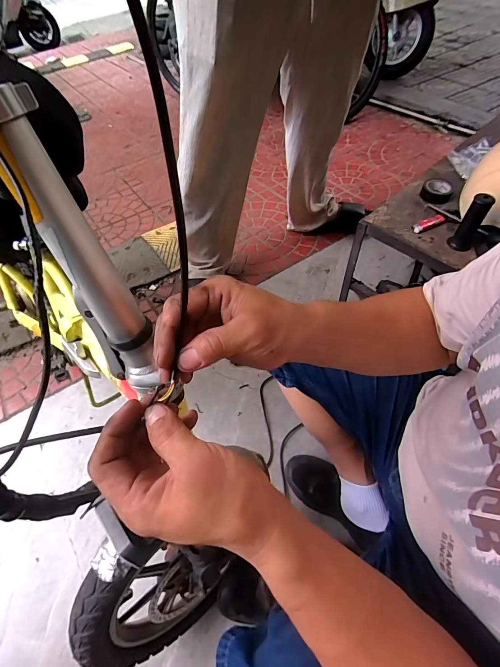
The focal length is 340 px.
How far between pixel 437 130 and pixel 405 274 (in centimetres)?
113.8

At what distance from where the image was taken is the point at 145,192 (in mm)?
1626

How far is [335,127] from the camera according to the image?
936 mm

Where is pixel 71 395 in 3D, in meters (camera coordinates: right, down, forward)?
(-0.501, 0.174, 0.942)

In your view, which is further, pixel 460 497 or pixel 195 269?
pixel 195 269

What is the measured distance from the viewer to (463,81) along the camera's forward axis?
209.0cm

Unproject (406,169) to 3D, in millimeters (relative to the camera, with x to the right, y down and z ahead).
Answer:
(725, -759, 1559)

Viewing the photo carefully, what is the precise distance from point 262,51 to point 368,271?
75.5 centimetres

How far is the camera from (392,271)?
118.3 cm

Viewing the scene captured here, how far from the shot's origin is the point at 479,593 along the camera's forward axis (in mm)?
287

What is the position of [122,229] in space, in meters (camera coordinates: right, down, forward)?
(-0.540, -0.444, 1.430)

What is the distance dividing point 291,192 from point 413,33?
184.9 centimetres

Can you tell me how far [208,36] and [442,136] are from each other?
164.2cm

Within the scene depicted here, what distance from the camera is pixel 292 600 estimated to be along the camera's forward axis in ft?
0.737

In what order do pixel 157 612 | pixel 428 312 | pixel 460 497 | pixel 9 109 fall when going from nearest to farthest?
pixel 9 109
pixel 460 497
pixel 428 312
pixel 157 612

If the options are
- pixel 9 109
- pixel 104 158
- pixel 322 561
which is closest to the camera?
pixel 9 109

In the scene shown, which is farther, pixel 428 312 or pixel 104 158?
pixel 104 158

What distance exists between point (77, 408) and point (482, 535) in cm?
93.2

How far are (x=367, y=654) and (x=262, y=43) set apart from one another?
0.846 meters

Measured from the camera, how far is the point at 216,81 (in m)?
0.639

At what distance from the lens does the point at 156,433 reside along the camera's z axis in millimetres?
234

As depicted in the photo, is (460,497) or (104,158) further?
(104,158)

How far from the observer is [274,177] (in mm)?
1613
